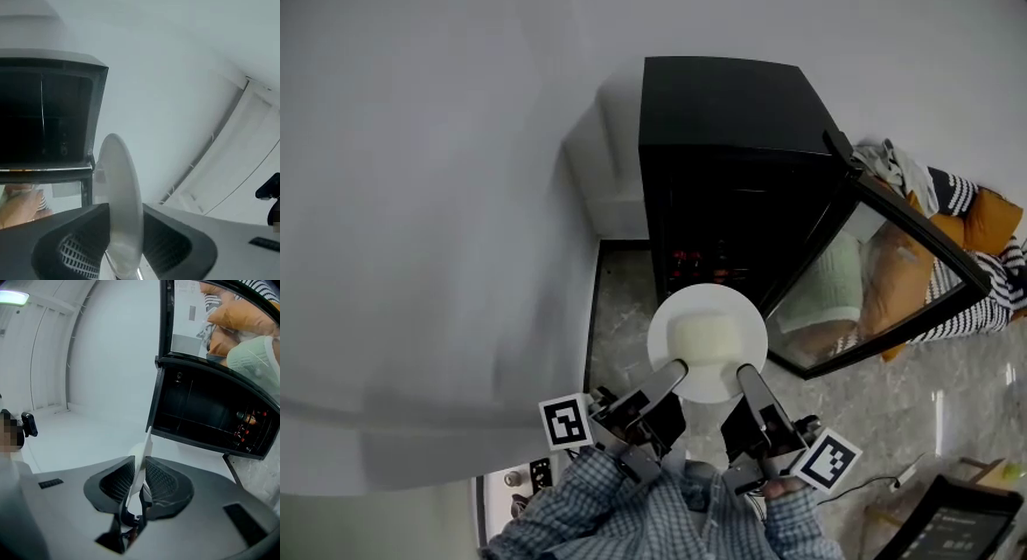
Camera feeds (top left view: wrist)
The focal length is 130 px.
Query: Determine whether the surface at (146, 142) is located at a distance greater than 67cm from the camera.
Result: yes
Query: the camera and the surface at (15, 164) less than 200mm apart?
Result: no
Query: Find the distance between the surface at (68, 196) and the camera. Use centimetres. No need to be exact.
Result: Roughly 42cm.
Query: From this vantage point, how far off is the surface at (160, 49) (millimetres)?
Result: About 700mm from the camera.
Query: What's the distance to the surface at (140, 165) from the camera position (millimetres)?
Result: The depth is 1381mm.
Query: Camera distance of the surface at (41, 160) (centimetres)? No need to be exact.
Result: Estimated at 39cm.
